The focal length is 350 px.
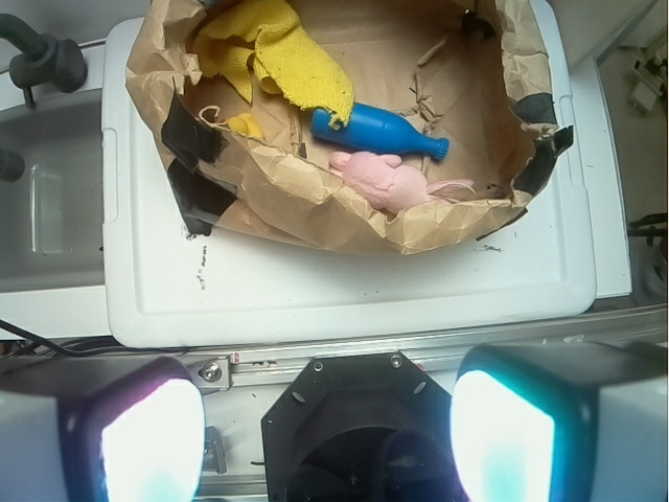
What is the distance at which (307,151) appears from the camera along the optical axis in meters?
0.289

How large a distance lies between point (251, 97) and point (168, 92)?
11.1 cm

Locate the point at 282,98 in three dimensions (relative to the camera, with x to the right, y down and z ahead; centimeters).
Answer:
(-3.0, -13.4, 29.0)

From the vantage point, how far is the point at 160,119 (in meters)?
0.197

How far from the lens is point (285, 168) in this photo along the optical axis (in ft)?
0.624

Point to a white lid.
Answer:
(346, 289)

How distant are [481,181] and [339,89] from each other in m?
0.138

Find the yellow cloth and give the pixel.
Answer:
[278,47]

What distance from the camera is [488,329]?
0.296 metres

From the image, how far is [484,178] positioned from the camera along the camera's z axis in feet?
0.926

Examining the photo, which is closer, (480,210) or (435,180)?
(480,210)

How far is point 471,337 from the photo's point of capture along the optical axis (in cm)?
29.7

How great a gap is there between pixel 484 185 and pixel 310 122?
0.497ft

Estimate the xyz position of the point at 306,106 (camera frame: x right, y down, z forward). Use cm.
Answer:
(-0.8, -11.6, 26.5)

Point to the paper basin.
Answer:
(314, 204)

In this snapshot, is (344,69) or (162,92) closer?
(162,92)

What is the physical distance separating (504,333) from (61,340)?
417 millimetres

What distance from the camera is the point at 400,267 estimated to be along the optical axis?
296 millimetres

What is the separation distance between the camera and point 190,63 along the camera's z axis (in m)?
0.206
